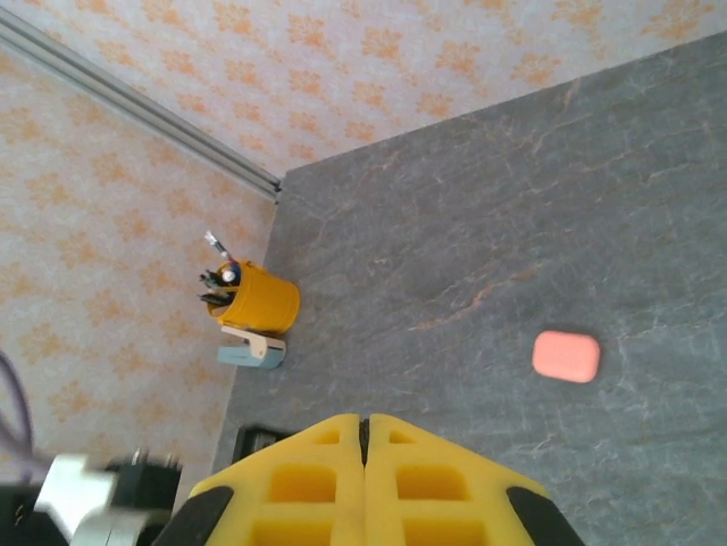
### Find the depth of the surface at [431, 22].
503 millimetres

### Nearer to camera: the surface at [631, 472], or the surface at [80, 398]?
The surface at [631, 472]

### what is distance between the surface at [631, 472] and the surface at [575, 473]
46 millimetres

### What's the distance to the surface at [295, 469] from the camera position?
70 millimetres

